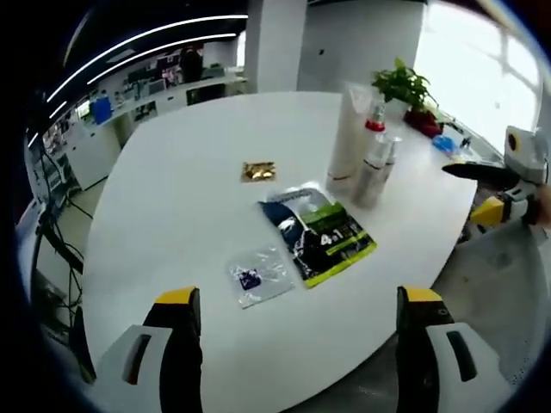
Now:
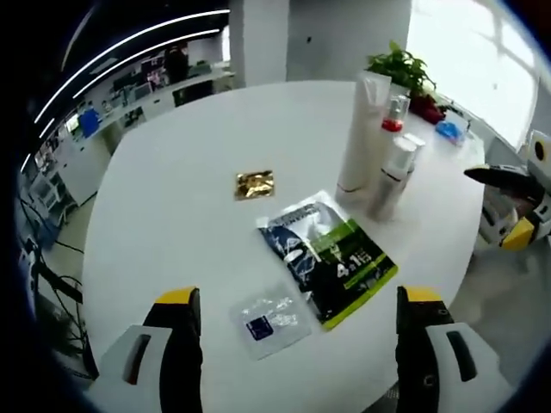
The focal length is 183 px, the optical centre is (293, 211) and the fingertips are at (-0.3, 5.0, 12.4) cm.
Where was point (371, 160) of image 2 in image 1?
[356, 154]
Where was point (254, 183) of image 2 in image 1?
[259, 170]
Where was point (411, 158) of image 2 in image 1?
[389, 150]
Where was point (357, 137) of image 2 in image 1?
[344, 133]
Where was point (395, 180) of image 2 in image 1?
[375, 168]
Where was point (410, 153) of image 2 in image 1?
[386, 145]
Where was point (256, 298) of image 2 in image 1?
[249, 256]
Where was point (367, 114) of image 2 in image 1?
[351, 116]
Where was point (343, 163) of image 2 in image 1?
[333, 155]
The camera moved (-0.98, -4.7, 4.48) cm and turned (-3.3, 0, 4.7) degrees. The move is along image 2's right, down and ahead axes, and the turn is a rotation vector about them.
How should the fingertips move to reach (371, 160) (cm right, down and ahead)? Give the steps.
Same point in image 1: (356, 154)
Lens distortion: too large to triangulate
Estimated depth ~ 20.1 cm
Right of the camera ~ 9.5 cm
Down from the camera ~ -6.2 cm
From the fingertips = (right, down, depth) - fingertips = (9.5, -6.2, 20.1) - (-0.3, 5.0, 12.4) = (9.8, -11.2, 7.7) cm
Between the fingers? no
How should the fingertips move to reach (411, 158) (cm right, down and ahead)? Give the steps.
Same point in image 1: (389, 150)
Lens distortion: too large to triangulate
Estimated depth ~ 16.9 cm
Right of the camera ~ 13.5 cm
Down from the camera ~ -6.0 cm
From the fingertips = (right, down, depth) - fingertips = (13.5, -6.0, 16.9) - (-0.3, 5.0, 12.4) = (13.8, -11.0, 4.5) cm
Between the fingers? no
